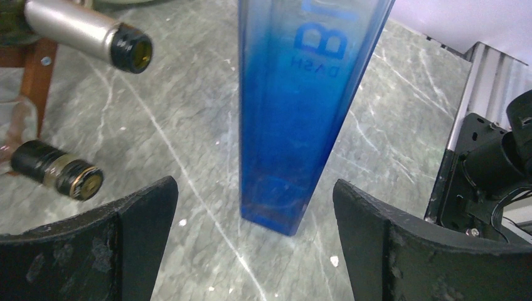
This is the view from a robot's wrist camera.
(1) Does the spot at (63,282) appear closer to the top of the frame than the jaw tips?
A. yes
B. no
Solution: B.
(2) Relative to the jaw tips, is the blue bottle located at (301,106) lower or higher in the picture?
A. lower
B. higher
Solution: B.
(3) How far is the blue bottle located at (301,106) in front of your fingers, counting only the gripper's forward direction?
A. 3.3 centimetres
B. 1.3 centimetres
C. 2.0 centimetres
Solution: A.
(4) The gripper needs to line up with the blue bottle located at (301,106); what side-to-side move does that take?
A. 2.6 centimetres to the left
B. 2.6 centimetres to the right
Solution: B.
